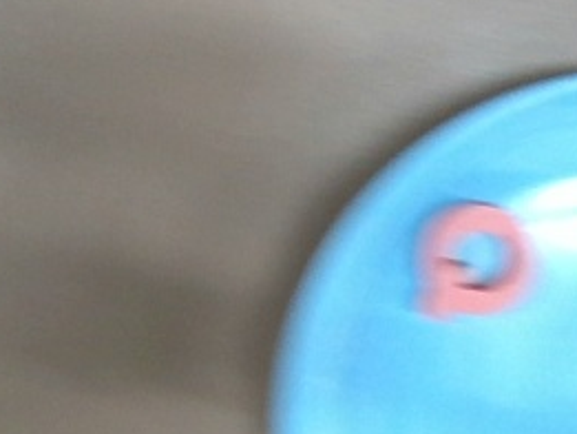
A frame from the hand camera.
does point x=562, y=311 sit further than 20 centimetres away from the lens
Yes
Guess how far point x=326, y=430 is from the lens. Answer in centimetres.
About 24.5 centimetres
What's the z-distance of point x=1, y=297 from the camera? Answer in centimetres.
About 26.0 centimetres
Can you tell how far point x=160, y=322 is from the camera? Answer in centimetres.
About 26.0 centimetres
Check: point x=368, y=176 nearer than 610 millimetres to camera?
Yes
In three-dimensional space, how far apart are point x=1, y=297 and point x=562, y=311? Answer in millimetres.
About 167 millimetres
